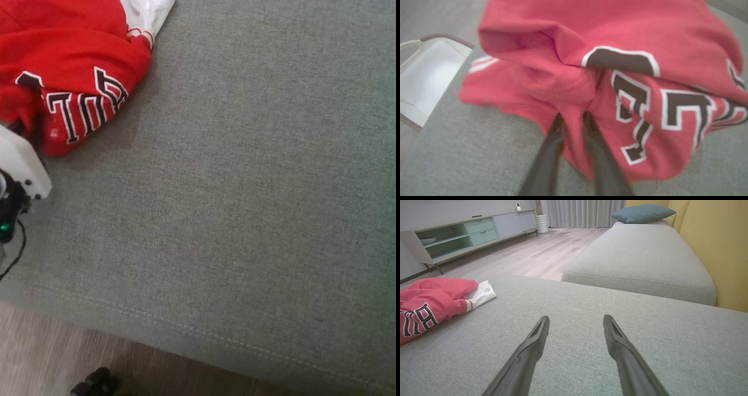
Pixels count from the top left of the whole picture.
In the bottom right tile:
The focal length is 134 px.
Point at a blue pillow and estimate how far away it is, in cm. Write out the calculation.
Position in the image: (641, 213)
Endpoints: (614, 218), (673, 210)
Apparent size = sqrt((673 - 614)**2 + (218 - 210)**2) = 60 px
Real size ~ 55.4 cm
Depth = focal length * real size / apparent size = 134 * 55.4 / 60 = 123.7 cm
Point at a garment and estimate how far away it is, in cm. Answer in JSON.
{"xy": [429, 300], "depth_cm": 24.7}
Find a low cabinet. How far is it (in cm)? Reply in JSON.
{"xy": [468, 232], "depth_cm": 168.9}
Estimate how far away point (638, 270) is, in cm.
46.7
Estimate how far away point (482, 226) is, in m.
1.829
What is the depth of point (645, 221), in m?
1.235
